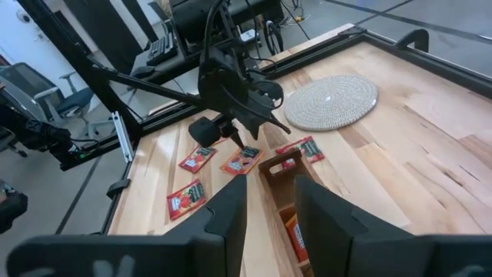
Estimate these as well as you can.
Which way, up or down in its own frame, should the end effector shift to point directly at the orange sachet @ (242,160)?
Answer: down
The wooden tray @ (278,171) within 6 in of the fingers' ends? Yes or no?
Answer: no
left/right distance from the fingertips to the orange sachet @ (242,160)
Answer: left 0.021 m
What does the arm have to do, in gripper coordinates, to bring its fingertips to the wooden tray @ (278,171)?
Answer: right 0.041 m, down 0.140 m, forward 0.278 m
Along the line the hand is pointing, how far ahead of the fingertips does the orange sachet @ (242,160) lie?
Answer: 0.362 m
